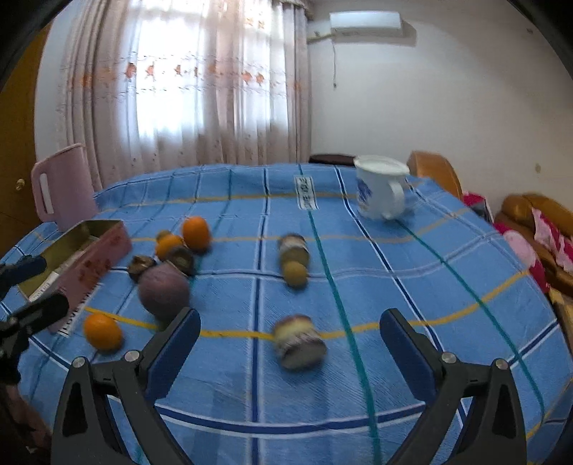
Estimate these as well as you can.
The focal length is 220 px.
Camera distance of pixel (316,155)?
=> ~2.10m
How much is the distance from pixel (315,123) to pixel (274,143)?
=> ~0.71m
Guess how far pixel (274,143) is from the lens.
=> ~1.98m
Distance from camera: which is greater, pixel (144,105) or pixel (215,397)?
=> pixel (144,105)
